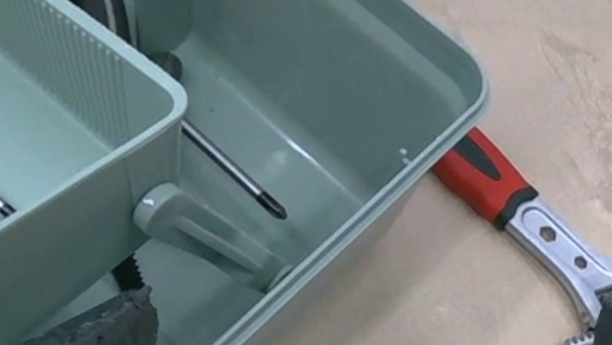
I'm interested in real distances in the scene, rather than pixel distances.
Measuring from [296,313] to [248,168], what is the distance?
73mm

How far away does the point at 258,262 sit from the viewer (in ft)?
0.71

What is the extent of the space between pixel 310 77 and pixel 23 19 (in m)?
0.16

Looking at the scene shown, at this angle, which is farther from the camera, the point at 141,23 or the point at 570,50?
the point at 570,50

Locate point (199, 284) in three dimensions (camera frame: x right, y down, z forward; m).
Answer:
(-0.044, 0.047, 0.319)

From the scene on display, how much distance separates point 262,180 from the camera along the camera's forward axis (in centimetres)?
34.8

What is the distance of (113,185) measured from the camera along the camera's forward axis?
15.7 centimetres

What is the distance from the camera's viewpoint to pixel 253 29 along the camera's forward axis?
1.121 feet

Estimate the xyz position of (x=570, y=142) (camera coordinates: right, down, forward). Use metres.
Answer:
(0.147, -0.017, 0.392)

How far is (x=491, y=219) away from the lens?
352mm

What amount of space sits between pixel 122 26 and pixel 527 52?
0.23 meters

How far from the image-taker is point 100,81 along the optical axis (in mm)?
179

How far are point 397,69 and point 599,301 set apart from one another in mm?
149

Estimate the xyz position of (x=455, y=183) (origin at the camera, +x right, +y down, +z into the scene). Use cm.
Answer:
(7.5, 0.6, 35.9)

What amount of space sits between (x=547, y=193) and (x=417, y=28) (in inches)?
5.79

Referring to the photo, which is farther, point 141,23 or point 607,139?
point 607,139

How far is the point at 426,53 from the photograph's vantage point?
0.885 feet

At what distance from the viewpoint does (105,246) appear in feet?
0.56

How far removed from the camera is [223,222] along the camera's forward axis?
19.6 centimetres

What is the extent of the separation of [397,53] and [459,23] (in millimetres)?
169
